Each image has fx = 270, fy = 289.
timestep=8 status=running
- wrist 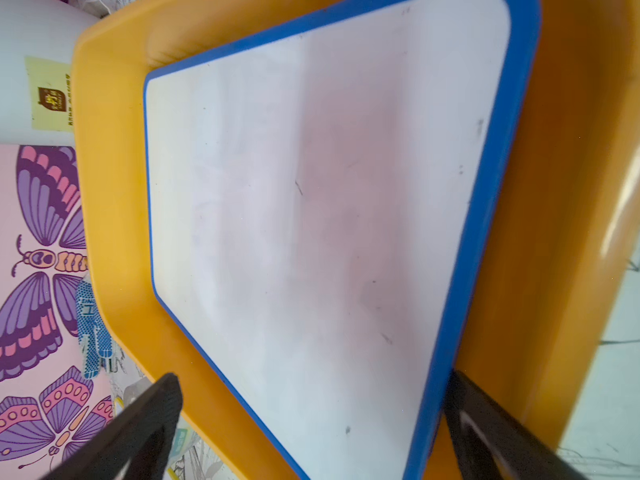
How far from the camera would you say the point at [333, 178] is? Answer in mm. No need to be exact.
116
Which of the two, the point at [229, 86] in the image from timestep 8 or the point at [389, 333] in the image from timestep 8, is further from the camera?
point at [229, 86] in the image from timestep 8
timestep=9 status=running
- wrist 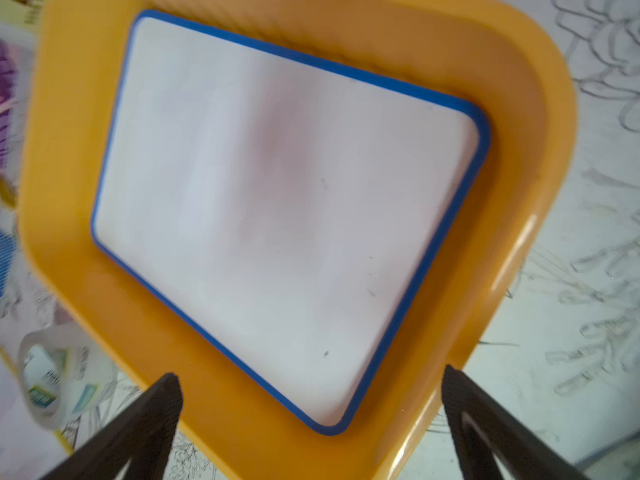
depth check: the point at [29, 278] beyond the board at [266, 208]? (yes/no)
yes
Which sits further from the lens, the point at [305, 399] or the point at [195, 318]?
point at [195, 318]
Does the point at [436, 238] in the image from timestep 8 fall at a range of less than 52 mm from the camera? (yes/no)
no
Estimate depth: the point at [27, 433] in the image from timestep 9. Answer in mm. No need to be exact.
420
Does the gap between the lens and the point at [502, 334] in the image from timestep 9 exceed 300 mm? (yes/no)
no
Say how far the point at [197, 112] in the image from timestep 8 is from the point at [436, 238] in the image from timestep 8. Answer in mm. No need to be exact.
167
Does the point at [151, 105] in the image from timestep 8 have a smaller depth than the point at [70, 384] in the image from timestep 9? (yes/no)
yes
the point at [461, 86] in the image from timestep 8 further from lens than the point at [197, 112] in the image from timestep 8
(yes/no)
no
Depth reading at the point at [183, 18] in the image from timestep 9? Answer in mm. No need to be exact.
204
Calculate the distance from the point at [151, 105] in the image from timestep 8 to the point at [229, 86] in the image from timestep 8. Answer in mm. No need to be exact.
133
